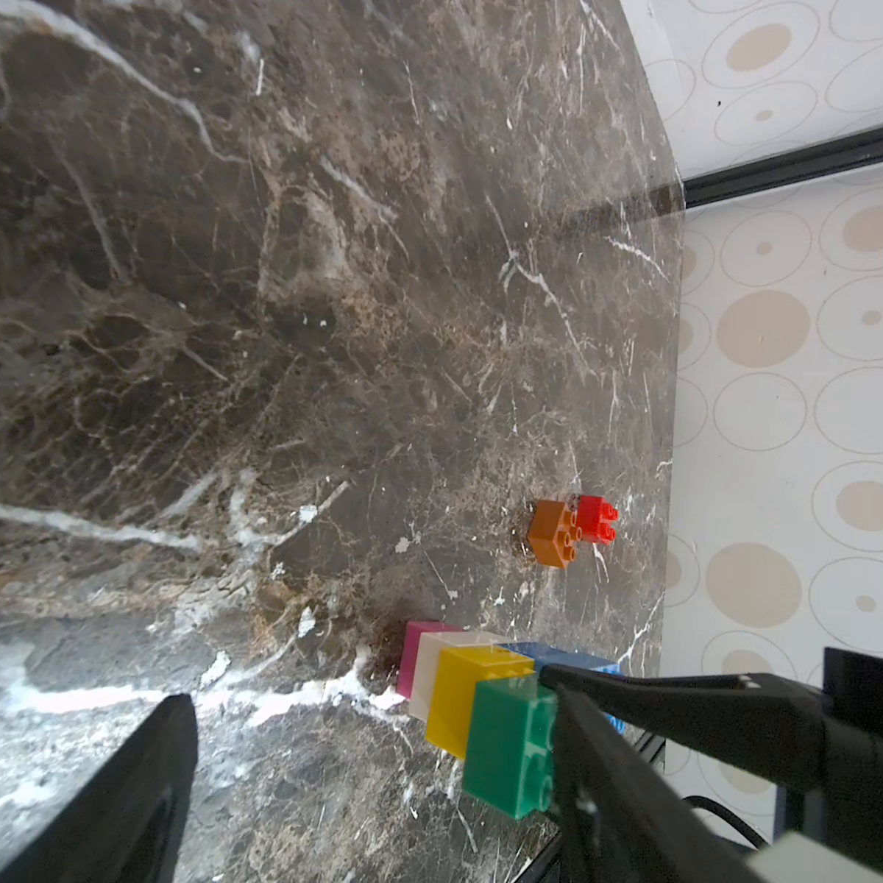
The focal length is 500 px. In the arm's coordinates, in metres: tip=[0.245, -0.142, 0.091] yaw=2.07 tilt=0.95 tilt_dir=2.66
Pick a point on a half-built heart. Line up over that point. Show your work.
Half-built heart: at (452, 692)
Where the gripper would land: (166, 620)
Error right in the picture ≈ 0.082 m
Error up in the picture ≈ -0.036 m
Picture right, in the arm's axes = (cos(yaw), sin(yaw)) = (cos(2.07), sin(2.07)) = (-0.479, 0.878)
Picture up, in the arm's axes = (-sin(yaw), cos(yaw)) = (-0.878, -0.479)
Move = error right · picture right + error up · picture up = 0.082 · (-0.479, 0.878) + (-0.036) · (-0.878, -0.479) = (-0.008, 0.089) m
New position = tip + move = (0.245, -0.142) + (-0.008, 0.089) = (0.237, -0.053) m
Distance to move = √((-0.008)² + 0.089²) = 0.089 m
Already lined up (within 0.02 m)? 0.089 ≥ 0.02, so no
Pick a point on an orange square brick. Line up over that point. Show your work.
Orange square brick: at (552, 535)
Where the gripper would land: (166, 620)
Error right in the picture ≈ 0.257 m
Error up in the picture ≈ -0.009 m, after correcting for the viewing angle (in raw pixels, the point is above the landing spot)
Picture right, in the arm's axes = (cos(yaw), sin(yaw)) = (cos(2.07), sin(2.07)) = (-0.479, 0.878)
Picture up, in the arm's axes = (-sin(yaw), cos(yaw)) = (-0.878, -0.479)
Move = error right · picture right + error up · picture up = 0.257 · (-0.479, 0.878) + (-0.009) · (-0.878, -0.479) = (-0.115, 0.230) m
New position = tip + move = (0.245, -0.142) + (-0.115, 0.230) = (0.130, 0.088) m
Distance to move = √((-0.115)² + 0.230²) = 0.257 m
Already lined up (within 0.02 m)? 0.257 ≥ 0.02, so no
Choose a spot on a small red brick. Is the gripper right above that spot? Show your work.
Small red brick: at (595, 519)
Where the gripper would land: (166, 620)
Error right in the picture ≈ 0.350 m
Error up in the picture ≈ -0.010 m, after correcting for the viewing angle (in raw pixels, the point is above the landing spot)
Picture right, in the arm's axes = (cos(yaw), sin(yaw)) = (cos(2.07), sin(2.07)) = (-0.479, 0.878)
Picture up, in the arm's axes = (-sin(yaw), cos(yaw)) = (-0.878, -0.479)
Move = error right · picture right + error up · picture up = 0.350 · (-0.479, 0.878) + (-0.010) · (-0.878, -0.479) = (-0.159, 0.312) m
New position = tip + move = (0.245, -0.142) + (-0.159, 0.312) = (0.086, 0.170) m
Distance to move = √((-0.159)² + 0.312²) = 0.350 m
Lined up (within 0.02 m)? 0.350 ≥ 0.02, so no
